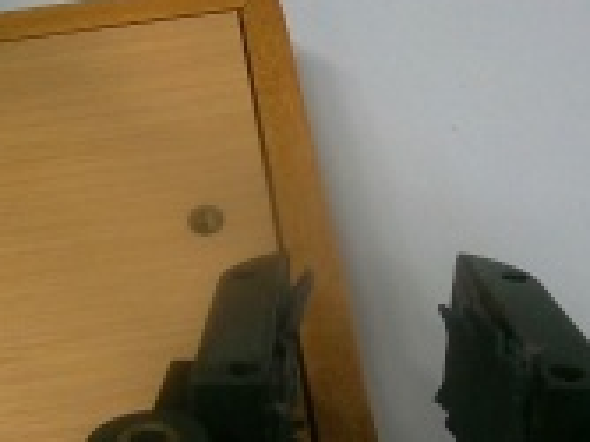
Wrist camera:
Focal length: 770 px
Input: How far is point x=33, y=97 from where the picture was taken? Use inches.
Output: approximately 6 inches
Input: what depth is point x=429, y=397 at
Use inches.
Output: approximately 5 inches
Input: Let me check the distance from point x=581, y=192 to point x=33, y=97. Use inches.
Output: approximately 4 inches
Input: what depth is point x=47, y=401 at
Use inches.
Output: approximately 4 inches
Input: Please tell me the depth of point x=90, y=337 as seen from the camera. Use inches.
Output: approximately 5 inches
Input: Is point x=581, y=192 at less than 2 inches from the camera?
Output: no
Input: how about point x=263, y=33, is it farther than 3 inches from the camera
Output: yes
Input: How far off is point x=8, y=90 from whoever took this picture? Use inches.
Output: approximately 6 inches
